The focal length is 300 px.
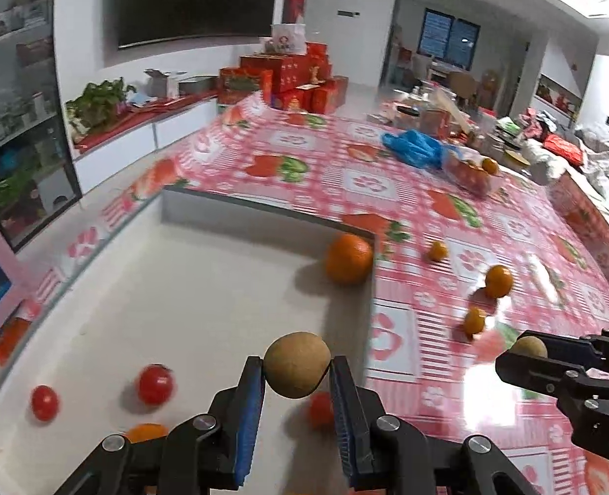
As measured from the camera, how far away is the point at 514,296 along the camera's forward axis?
271 millimetres

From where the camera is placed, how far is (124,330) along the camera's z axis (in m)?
0.18

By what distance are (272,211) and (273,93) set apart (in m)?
2.09

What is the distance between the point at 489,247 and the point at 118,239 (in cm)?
40.6

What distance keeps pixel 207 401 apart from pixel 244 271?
11.3cm

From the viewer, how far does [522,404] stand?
174mm

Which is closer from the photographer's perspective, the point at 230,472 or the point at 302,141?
the point at 230,472

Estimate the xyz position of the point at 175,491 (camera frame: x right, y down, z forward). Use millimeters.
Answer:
(-28, 51, 45)

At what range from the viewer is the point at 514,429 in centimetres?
15.7

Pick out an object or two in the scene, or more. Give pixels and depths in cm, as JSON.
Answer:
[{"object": "large orange", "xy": [349, 258], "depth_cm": 22.9}, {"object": "white tray", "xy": [196, 270], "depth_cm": 23.9}, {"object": "tan round fruit", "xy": [297, 365], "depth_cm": 10.3}]

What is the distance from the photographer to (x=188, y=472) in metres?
0.05

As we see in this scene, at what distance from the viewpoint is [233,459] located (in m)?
0.06

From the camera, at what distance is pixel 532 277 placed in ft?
1.00

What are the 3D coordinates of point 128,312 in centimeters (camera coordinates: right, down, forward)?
(-13.3, 4.5, 19.6)

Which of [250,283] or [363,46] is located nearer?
[250,283]

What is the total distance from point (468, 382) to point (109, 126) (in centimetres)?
175.5

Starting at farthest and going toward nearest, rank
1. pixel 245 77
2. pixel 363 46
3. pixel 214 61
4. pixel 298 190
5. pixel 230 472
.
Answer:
pixel 363 46
pixel 214 61
pixel 245 77
pixel 298 190
pixel 230 472

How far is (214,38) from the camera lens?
1.96m
